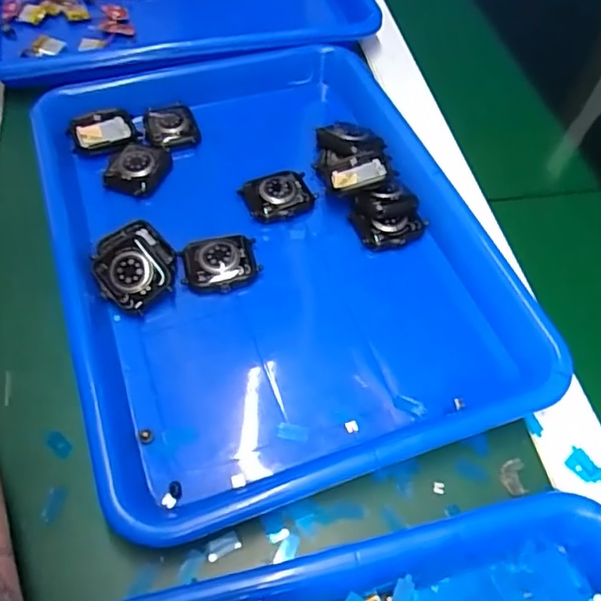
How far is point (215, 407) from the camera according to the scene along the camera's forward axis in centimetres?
31.7

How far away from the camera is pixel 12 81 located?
1.475ft

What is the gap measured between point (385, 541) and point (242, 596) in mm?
66

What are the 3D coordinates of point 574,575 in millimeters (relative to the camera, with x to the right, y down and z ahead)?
(127, 128, 271)

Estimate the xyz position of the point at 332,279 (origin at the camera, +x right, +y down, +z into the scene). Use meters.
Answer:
(0.021, -0.013, 0.371)

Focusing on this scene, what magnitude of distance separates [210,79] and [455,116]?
2.376 feet

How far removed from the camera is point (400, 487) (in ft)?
0.976

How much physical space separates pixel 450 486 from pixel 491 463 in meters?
0.025

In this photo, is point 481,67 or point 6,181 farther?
point 481,67

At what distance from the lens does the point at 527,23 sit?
86.0 centimetres

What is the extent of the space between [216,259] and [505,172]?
93.5cm

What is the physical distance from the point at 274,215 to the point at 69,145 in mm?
163

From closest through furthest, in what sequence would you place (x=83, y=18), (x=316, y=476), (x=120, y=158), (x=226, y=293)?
1. (x=316, y=476)
2. (x=226, y=293)
3. (x=120, y=158)
4. (x=83, y=18)

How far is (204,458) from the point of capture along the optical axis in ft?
0.987

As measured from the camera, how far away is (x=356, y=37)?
19.06 inches

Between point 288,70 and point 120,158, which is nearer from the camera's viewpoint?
point 120,158

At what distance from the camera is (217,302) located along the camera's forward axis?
14.03 inches

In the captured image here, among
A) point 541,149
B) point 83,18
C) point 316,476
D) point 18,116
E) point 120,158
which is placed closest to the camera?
point 316,476

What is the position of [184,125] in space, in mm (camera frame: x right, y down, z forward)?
(-86, -129, 430)

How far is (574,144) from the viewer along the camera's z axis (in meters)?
0.914

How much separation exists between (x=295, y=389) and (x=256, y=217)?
0.128 meters

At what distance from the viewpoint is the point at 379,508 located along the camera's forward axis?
0.292m

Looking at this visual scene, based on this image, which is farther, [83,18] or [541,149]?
[541,149]
